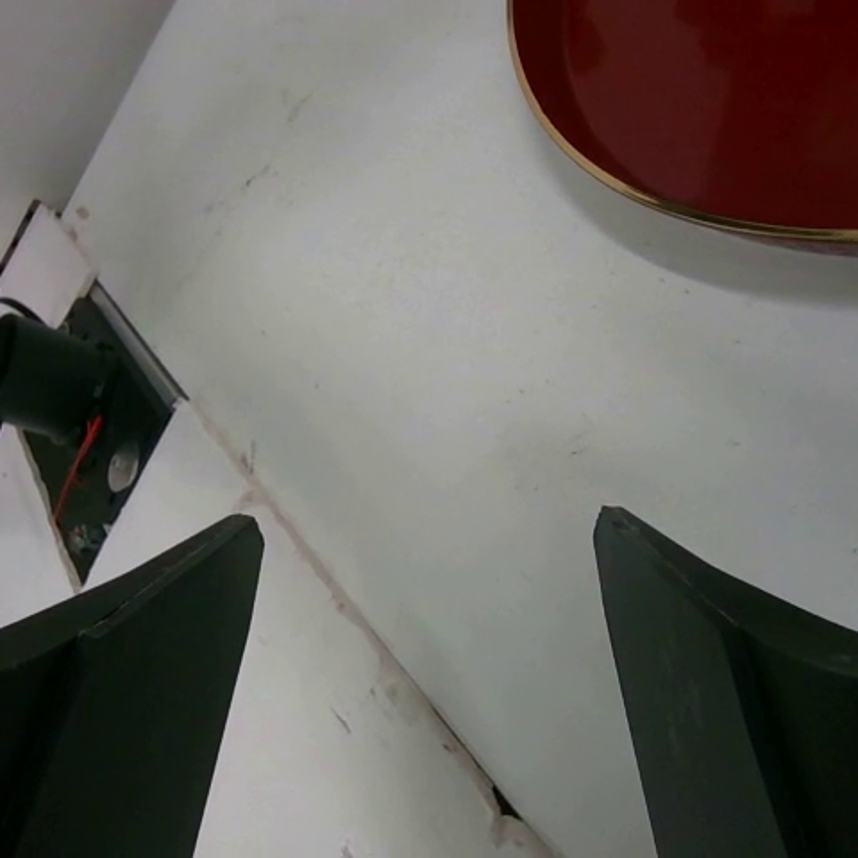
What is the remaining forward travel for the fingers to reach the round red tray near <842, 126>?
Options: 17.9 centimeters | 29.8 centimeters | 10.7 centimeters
10.7 centimeters

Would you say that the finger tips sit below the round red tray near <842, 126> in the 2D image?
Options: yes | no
yes

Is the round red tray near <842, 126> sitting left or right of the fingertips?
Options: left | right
right

